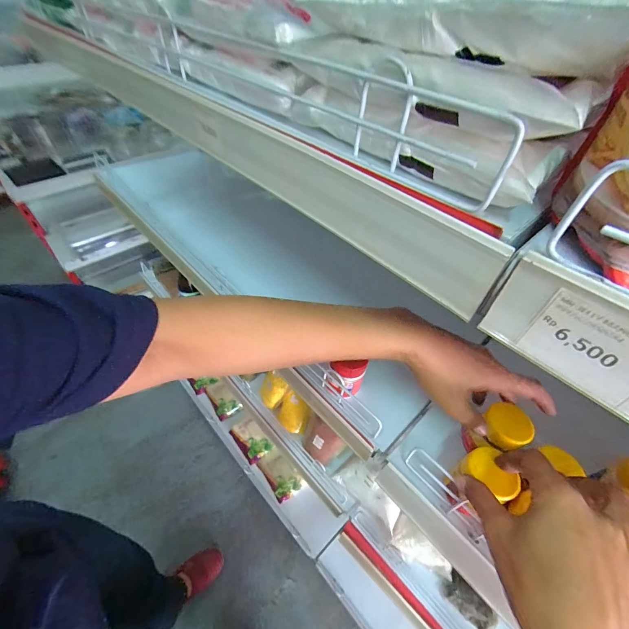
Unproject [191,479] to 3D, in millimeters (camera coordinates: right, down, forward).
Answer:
(-480, 642, 1220)

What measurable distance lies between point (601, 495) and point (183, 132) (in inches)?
17.53

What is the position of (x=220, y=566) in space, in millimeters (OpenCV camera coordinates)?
(-310, 830, 1033)

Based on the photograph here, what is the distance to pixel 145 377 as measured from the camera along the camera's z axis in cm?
25.8

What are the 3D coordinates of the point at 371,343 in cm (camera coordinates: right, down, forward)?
(4.9, 2.5, 26.8)

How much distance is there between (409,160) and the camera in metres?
0.174

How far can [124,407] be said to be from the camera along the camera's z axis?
1.380m

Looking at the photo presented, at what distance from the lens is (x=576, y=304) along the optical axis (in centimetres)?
12.4

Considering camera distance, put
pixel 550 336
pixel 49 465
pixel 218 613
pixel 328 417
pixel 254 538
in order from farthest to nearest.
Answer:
1. pixel 49 465
2. pixel 254 538
3. pixel 218 613
4. pixel 328 417
5. pixel 550 336

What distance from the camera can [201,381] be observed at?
4.299ft

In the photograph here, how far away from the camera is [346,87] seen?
183 mm

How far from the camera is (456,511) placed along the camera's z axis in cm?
30.5

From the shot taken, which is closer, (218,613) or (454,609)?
(454,609)

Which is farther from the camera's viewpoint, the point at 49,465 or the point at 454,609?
the point at 49,465

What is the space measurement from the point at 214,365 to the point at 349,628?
115.5cm

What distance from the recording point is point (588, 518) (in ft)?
0.615

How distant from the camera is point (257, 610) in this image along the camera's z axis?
0.949 meters

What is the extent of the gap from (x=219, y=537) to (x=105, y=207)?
151.0cm

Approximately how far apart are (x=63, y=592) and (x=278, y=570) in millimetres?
881

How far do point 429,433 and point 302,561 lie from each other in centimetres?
96.7

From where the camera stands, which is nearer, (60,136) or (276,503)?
(276,503)

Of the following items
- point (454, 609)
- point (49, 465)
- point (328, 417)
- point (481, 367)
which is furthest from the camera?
point (49, 465)

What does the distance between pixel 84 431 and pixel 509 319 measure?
164.9cm
